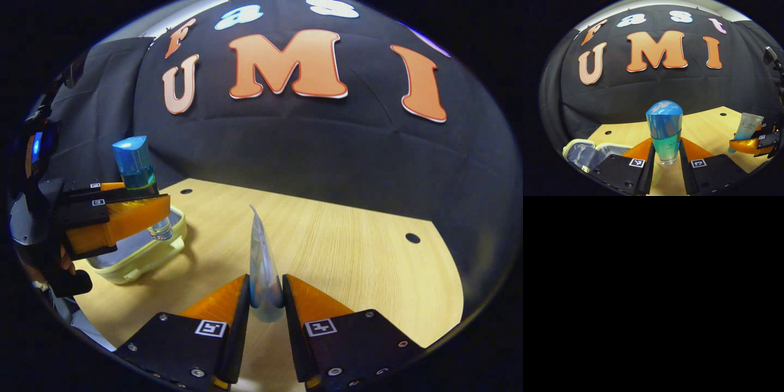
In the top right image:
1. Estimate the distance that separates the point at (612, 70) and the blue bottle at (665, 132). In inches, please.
22.2 in
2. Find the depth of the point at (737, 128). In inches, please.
11.9 in
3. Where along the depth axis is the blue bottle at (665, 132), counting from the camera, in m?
0.090 m
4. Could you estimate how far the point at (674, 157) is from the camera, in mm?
114 mm
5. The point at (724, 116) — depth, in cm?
47.0 cm
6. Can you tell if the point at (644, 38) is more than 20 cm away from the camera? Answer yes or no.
Yes
